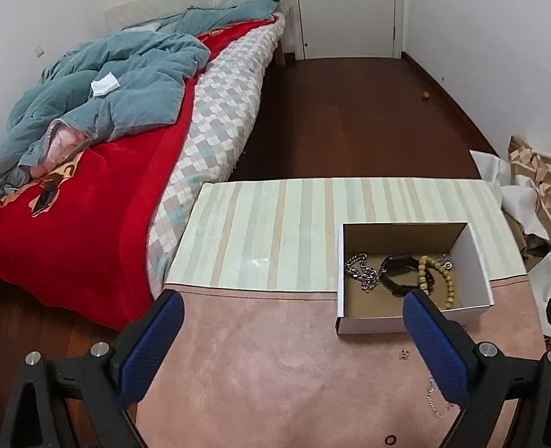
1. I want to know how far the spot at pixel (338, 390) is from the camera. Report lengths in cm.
27.1
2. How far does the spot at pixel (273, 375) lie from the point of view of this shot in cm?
29.5
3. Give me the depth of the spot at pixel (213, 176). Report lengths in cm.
54.0
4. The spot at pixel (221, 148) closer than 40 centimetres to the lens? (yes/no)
no
